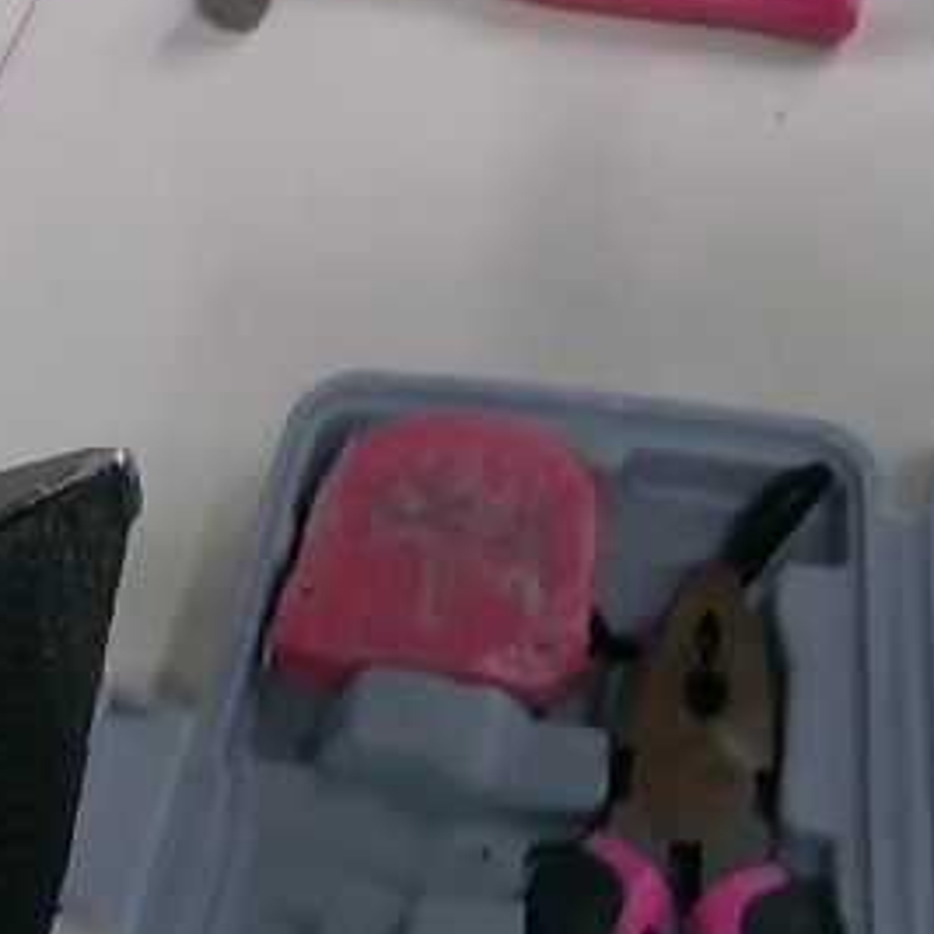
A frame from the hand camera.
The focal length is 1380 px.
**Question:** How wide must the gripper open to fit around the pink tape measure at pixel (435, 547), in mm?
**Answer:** 57 millimeters, roughly.

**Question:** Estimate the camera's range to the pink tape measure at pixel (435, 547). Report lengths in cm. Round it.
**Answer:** Approximately 26 centimeters.

